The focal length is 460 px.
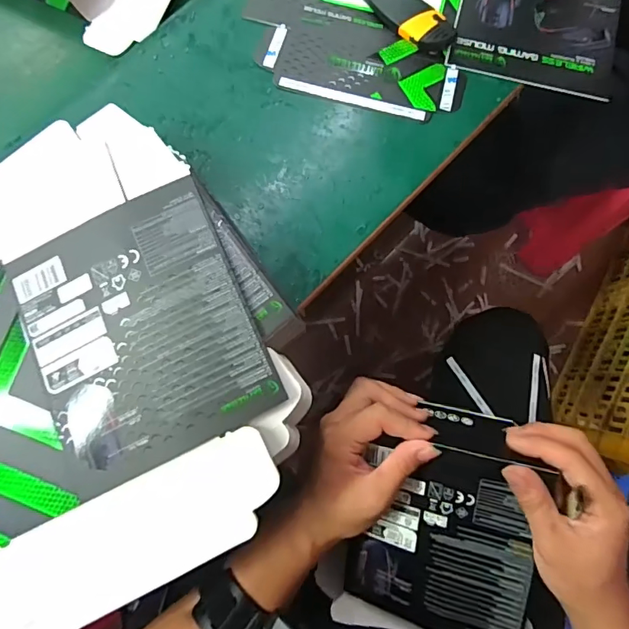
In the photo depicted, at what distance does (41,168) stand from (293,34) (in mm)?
260

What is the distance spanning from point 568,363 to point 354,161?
3.019 feet

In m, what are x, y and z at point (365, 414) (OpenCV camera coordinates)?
(0.043, 0.076, 0.391)

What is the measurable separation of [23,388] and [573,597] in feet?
1.389

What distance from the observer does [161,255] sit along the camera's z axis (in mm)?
342

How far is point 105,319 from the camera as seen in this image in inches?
13.57

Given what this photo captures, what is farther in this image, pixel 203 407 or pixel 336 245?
pixel 336 245

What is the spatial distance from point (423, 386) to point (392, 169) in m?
0.789

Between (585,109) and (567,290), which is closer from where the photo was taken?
(585,109)

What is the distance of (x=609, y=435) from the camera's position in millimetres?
805

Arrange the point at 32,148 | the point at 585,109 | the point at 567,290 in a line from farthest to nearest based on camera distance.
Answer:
the point at 567,290, the point at 585,109, the point at 32,148

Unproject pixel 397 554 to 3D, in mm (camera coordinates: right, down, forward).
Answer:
(75, 204, 446)

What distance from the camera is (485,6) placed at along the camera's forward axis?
411 mm

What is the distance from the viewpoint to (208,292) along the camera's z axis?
0.334 meters

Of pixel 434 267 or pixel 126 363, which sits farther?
pixel 434 267

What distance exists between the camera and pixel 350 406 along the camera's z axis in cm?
41.7

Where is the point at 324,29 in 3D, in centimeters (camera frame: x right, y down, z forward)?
(1.0, -28.6, 42.0)

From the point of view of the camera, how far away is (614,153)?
57.0 centimetres

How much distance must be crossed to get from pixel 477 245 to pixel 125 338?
1025 mm

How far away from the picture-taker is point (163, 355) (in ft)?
1.114

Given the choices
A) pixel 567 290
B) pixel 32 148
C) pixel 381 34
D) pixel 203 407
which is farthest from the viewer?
pixel 567 290

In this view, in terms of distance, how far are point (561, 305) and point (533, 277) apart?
3.72 inches

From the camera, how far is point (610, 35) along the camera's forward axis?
403mm
